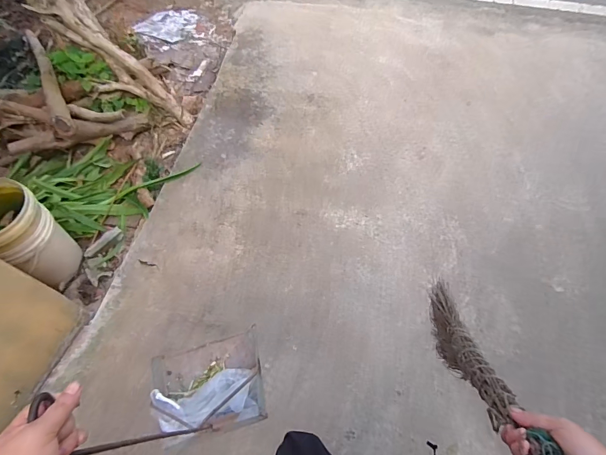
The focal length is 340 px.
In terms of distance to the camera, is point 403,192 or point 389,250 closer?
point 389,250

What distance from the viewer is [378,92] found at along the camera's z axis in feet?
6.98

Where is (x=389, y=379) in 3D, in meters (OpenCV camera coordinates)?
(0.320, 0.559, 1.269)

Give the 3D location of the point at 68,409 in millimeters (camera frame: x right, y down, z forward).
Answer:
(-232, 179, 339)

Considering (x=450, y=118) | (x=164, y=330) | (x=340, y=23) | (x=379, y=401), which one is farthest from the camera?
(x=340, y=23)

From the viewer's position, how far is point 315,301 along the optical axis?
4.780ft

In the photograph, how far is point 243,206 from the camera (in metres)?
1.72

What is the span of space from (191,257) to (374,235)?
84.7 cm

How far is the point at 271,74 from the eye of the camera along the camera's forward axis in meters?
2.23

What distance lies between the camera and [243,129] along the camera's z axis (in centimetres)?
199.0

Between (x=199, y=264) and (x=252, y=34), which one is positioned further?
(x=252, y=34)

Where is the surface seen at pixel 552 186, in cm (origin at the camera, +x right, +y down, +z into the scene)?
(124.6, -20.5, 171.6)

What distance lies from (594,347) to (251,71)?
227.2 cm

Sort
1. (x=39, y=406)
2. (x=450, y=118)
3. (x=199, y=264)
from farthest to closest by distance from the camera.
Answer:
(x=450, y=118), (x=199, y=264), (x=39, y=406)

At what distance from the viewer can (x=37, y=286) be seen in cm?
118.1

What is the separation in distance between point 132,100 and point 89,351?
4.566ft

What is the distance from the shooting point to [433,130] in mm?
1958

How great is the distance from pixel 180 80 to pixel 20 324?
169.7 centimetres

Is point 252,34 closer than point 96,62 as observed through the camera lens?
No

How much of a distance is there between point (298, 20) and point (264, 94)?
0.77 meters

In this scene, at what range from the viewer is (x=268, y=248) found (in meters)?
1.58

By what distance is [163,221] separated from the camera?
1.66 metres

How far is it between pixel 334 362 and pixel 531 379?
2.361ft
